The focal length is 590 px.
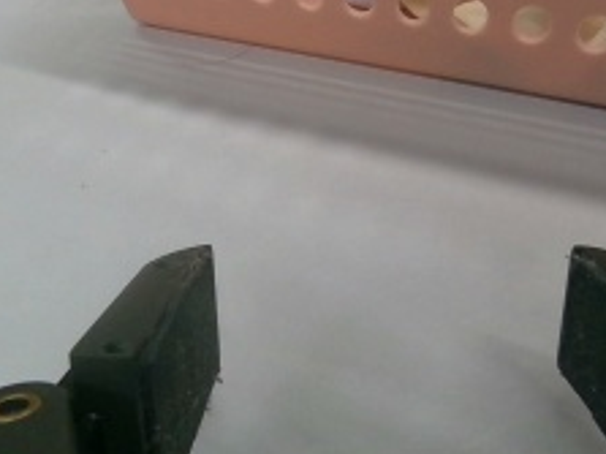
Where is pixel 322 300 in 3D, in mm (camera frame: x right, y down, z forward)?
(4, 16, 127)

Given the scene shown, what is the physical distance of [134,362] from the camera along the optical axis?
6.5 centimetres

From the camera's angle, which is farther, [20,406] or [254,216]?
[254,216]

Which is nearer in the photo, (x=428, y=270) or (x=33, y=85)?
(x=428, y=270)

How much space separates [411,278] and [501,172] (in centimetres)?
3.7

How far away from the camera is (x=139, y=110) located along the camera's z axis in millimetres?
180

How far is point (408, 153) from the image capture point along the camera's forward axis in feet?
0.49

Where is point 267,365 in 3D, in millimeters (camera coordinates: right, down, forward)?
(-7, 28, 120)

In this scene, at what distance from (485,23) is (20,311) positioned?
130 millimetres

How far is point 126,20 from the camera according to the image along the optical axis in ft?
0.70

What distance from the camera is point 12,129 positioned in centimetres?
18.5

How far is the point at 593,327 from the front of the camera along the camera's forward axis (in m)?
0.08

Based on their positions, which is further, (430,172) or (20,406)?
(430,172)

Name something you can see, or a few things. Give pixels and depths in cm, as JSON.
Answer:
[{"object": "pink basket", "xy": [528, 25], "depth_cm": 14.0}]

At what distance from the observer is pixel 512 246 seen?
127 mm

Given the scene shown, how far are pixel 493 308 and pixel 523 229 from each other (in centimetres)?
2.2

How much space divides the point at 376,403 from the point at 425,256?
36 mm

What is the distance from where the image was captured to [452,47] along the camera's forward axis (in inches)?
6.06
